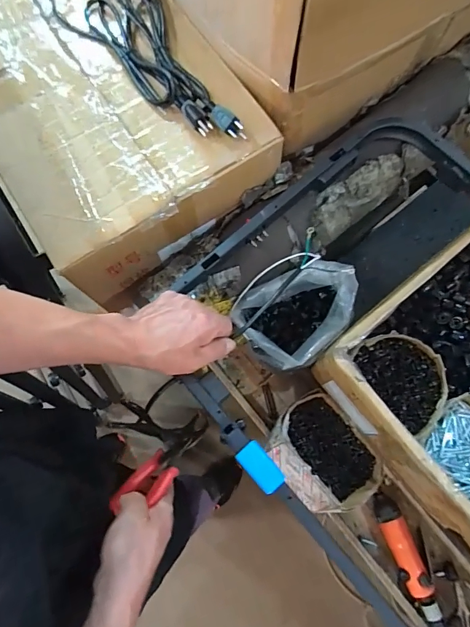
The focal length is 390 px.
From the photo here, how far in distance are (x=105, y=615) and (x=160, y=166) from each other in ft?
1.674

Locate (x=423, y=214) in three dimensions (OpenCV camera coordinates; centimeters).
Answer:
(37.2, -19.6, 77.8)

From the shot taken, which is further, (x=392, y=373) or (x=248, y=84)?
(x=392, y=373)

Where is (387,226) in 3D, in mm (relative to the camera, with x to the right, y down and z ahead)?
(307, -175, 792)

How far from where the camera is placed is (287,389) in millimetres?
733

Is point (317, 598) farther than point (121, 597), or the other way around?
point (317, 598)

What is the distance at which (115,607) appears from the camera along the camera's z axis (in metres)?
0.386

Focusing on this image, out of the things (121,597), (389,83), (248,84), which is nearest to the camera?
(121,597)

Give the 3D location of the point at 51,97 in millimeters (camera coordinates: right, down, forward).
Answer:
(-254, -299, 554)

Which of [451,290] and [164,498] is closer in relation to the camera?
[164,498]

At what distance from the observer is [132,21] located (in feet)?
1.826

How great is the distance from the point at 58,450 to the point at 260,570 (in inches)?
41.75

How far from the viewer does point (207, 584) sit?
1426mm

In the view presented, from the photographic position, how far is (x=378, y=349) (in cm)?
63.6

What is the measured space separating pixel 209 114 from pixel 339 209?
9.00 inches

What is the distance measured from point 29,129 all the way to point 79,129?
68 mm

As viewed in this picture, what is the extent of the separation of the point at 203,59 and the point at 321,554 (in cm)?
139.7

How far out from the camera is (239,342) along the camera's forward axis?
2.454 feet

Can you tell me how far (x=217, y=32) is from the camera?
1.739 ft

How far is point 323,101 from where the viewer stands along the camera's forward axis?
0.561m

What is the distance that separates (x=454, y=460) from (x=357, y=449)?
0.141 metres

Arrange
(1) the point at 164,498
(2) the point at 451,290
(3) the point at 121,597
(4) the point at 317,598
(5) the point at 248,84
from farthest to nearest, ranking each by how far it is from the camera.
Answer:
(4) the point at 317,598
(2) the point at 451,290
(5) the point at 248,84
(1) the point at 164,498
(3) the point at 121,597

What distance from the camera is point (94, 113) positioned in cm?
54.6
